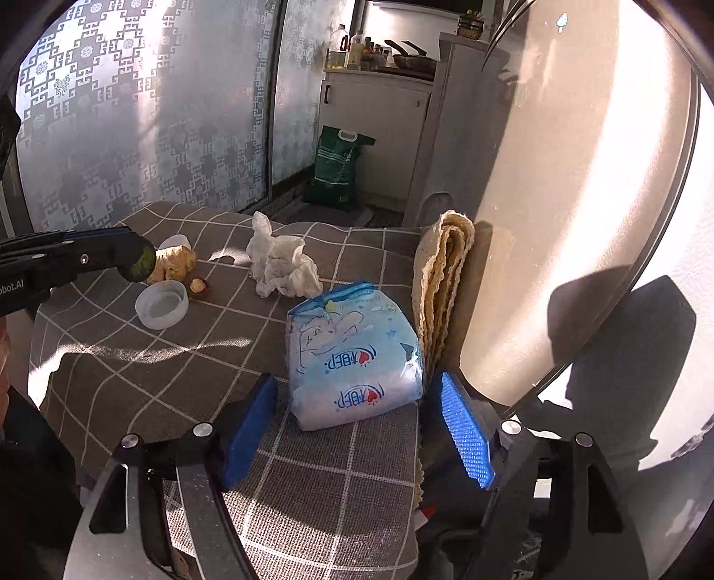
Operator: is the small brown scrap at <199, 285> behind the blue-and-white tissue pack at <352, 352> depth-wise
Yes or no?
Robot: yes
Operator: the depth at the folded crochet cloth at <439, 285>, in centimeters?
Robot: 14.8 centimeters.
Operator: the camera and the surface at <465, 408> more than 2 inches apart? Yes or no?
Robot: yes
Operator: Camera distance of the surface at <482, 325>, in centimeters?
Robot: 11.2 centimeters from the camera.
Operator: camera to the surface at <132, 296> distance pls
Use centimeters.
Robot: Roughly 15.7 centimeters from the viewpoint.
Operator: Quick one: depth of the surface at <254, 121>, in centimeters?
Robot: I'd say 77.5 centimeters.
